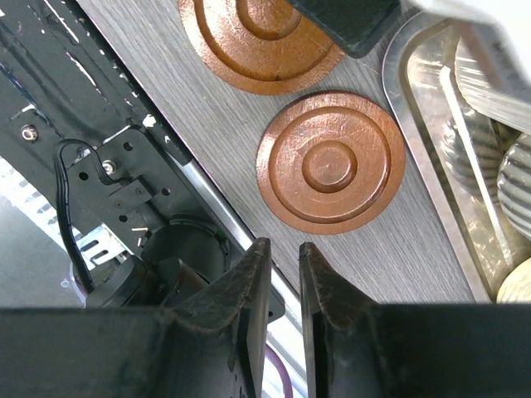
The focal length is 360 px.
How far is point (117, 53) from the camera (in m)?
0.226
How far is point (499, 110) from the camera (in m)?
0.204
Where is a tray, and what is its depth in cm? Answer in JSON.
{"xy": [457, 141], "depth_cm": 26.6}
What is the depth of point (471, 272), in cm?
32.0
